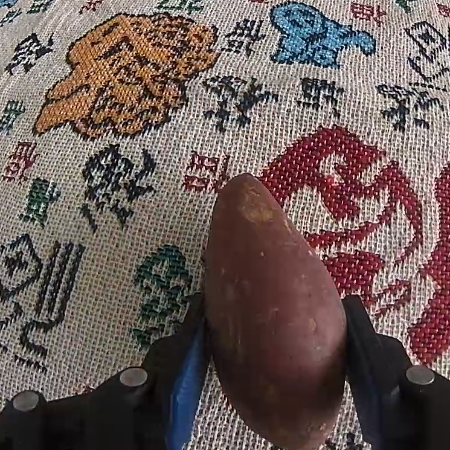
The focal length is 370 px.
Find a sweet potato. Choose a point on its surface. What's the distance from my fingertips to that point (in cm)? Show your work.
Where the fingertips would meet: at (277, 313), depth ≈ 12.9 cm
Sweet potato: at (276, 319), depth ≈ 9.5 cm
Forward = object depth − fingertip depth = 9.5 − 12.9 = -3.4 cm
Right of the fingertips ≈ 0.0 cm
Down from the fingertips ≈ -0.8 cm
Distance = √(forward² + right² + down²) = √((-3.4)² + 0.0² + (-0.8)²) = 3.5 cm
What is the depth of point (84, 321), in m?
0.123
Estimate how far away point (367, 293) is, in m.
0.133
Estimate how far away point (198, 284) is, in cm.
13.2
